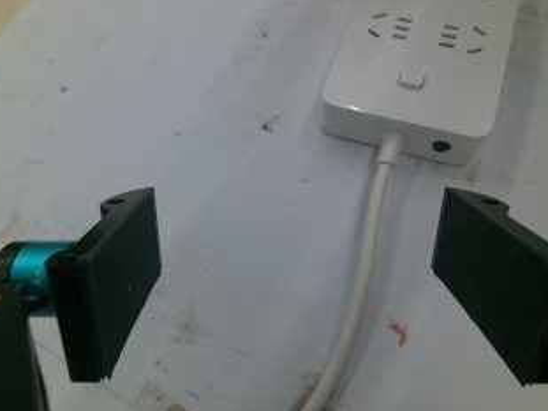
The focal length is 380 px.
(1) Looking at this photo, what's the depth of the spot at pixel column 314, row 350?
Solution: 18.3 centimetres
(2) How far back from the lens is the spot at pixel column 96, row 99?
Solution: 26.2 centimetres
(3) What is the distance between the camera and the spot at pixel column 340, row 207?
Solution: 21.0 centimetres
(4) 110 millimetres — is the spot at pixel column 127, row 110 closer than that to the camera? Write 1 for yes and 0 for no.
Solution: 0
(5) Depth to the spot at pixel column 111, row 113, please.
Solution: 25.5 centimetres
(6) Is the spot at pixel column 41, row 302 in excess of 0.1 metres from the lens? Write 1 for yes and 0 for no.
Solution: 0
